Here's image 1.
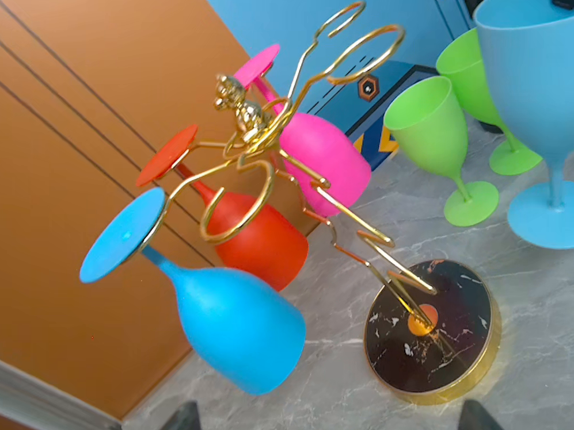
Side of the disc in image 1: right.
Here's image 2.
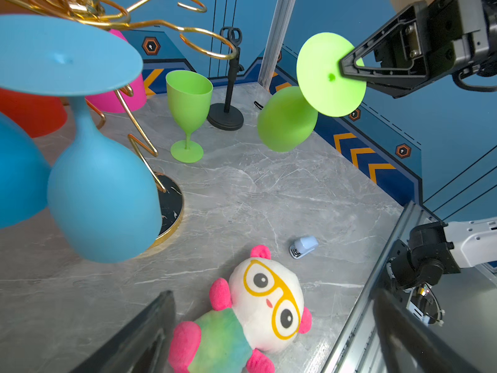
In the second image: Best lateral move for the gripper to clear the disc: left.
